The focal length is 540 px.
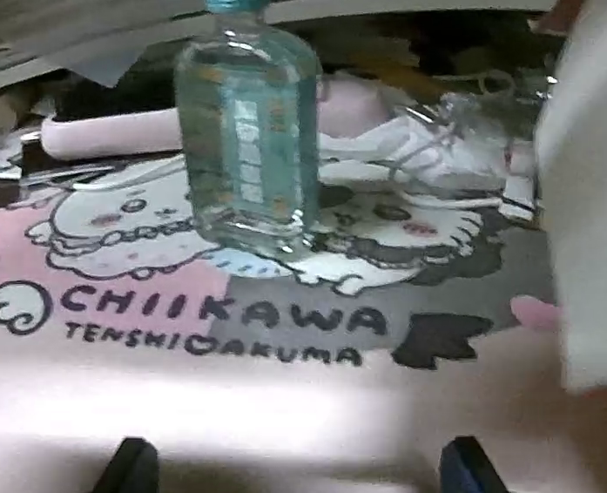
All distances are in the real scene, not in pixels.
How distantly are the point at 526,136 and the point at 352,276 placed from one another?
16.0 cm

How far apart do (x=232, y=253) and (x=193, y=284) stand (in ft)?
0.076

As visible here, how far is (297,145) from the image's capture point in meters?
0.180

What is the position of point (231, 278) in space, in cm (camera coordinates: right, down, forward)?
(-2.7, 1.2, 20.0)

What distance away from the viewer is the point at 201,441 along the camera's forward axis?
0.459 feet

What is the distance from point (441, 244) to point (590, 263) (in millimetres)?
146

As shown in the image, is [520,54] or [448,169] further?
[520,54]

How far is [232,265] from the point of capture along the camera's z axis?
207mm

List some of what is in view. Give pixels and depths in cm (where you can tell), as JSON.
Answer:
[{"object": "pink mat", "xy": [216, 414], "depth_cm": 14.8}, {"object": "clear bottle", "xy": [248, 126]}]

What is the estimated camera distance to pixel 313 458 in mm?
134

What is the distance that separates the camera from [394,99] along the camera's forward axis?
296mm

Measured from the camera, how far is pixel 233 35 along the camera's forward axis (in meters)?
0.162

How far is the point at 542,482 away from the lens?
0.403 ft

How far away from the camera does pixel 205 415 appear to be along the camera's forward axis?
0.147 metres

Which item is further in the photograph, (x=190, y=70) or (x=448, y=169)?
(x=448, y=169)

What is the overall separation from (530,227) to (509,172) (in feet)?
0.121

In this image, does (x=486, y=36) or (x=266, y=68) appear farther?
(x=486, y=36)

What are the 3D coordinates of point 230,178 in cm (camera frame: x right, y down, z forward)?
(-2.6, -2.5, 19.1)
